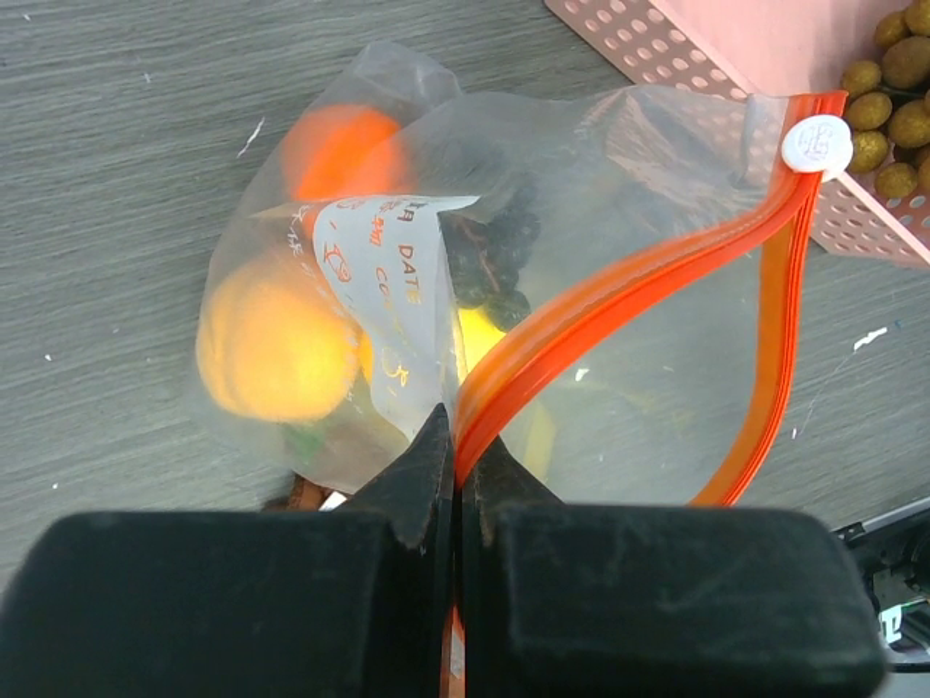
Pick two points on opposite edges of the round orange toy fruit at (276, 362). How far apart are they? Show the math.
True size ≈ 8.3 cm
Edges: (276, 259), (276, 420)
Apparent size = 420 - 259 = 161 px
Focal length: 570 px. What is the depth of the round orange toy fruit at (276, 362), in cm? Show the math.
Depth = focal length * true size / apparent size = 570 * 8.3 / 161 = 29.4 cm
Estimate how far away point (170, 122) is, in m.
0.293
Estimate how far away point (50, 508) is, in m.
0.315
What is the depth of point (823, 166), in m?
0.137
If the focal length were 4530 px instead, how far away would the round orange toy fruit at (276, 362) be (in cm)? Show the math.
Depth = focal length * true size / apparent size = 4530 * 8.3 / 161 = 233.5 cm
